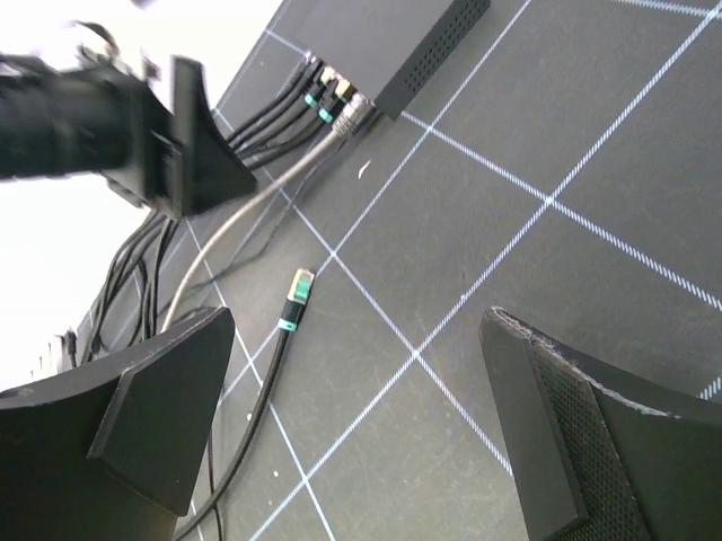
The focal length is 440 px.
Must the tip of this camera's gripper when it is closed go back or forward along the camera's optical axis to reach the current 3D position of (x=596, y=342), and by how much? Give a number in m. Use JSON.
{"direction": "forward", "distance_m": 0.041}

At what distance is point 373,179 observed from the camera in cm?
31.2

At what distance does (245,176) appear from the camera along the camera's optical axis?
0.334 meters

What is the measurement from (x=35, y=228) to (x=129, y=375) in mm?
612

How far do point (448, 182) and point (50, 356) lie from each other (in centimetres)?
65.1

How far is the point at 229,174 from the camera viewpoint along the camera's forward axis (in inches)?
12.55

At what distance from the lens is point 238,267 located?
38.9 cm

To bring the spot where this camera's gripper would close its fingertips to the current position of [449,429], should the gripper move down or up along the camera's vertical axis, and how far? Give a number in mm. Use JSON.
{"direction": "down", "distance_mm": 63}

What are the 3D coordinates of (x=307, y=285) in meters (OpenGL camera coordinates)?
(-0.040, -0.011, -0.321)

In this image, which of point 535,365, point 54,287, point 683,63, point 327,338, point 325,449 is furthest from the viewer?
point 54,287

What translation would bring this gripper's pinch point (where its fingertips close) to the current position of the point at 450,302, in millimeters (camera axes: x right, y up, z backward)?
(51, 0, -94)

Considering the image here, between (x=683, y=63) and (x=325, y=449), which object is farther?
(x=325, y=449)

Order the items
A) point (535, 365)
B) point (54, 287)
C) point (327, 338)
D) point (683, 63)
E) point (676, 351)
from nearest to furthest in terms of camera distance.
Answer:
point (535, 365) → point (676, 351) → point (683, 63) → point (327, 338) → point (54, 287)

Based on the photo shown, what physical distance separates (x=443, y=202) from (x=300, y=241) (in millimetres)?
126

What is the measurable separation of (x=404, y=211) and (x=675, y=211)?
0.478ft

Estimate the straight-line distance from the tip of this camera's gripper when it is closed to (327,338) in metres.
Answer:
0.149

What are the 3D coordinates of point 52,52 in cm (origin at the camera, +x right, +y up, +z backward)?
(-33.3, 23.4, -47.0)

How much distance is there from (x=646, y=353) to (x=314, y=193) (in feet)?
0.825

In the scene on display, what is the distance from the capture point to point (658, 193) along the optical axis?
19.3 centimetres

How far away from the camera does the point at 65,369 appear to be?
593 mm

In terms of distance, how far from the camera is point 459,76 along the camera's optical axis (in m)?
0.290

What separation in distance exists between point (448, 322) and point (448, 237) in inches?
2.00

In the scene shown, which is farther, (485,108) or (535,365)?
(485,108)

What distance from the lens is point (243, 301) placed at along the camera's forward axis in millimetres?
369

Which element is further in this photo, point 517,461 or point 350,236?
point 350,236

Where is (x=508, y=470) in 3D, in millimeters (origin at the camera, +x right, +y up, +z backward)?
(65, -90, -196)

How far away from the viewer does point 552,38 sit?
0.252m
